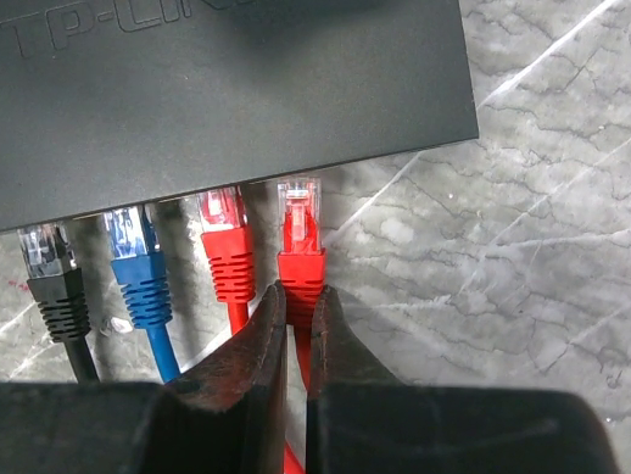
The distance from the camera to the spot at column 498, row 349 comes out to 14.9 cm.
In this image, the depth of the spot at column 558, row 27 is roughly 13.6 cm.
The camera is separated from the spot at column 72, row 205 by 13.3 cm.
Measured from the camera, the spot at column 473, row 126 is 11.8 cm away.
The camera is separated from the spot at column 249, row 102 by 12.3 cm.
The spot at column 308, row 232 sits 13.5 cm from the camera.
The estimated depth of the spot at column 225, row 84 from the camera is 12.3 cm.
